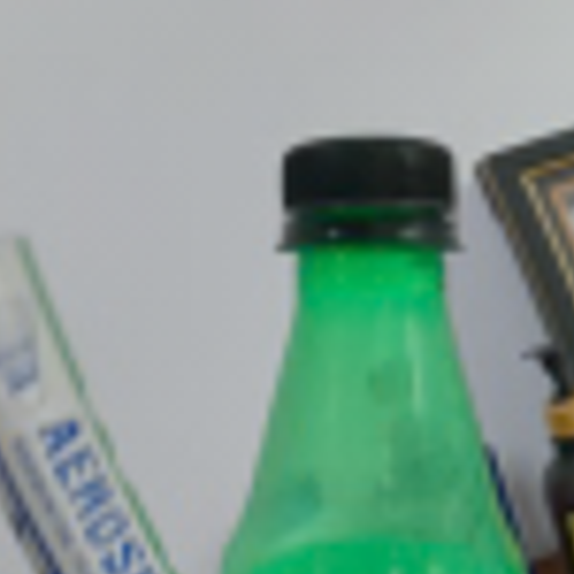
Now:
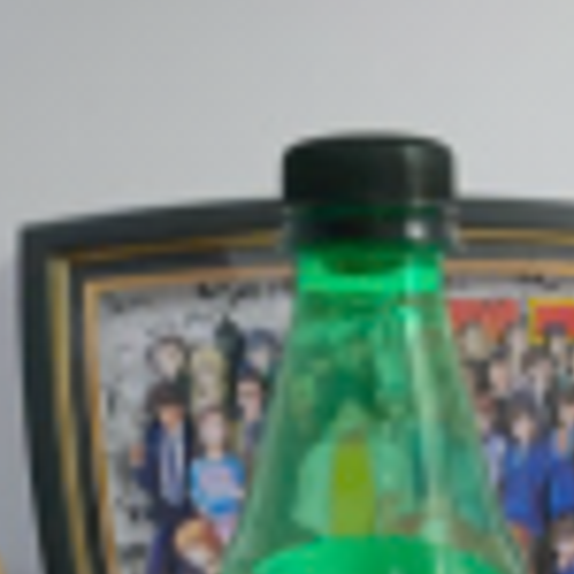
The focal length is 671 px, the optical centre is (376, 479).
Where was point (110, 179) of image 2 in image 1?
[502, 121]
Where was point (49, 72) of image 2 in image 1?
[410, 50]
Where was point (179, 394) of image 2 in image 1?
out of view
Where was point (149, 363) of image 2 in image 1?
out of view
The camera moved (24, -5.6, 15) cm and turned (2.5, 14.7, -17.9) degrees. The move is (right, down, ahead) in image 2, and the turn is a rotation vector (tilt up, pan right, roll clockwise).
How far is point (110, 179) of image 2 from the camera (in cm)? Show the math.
Match in image 1: (502, 121)
Lens distortion: too large to triangulate
Depth by eye ≈ 39.4 cm
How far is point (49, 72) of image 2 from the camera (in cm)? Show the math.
Match in image 1: (410, 50)
Lens distortion: too large to triangulate
Depth by eye ≈ 36.1 cm
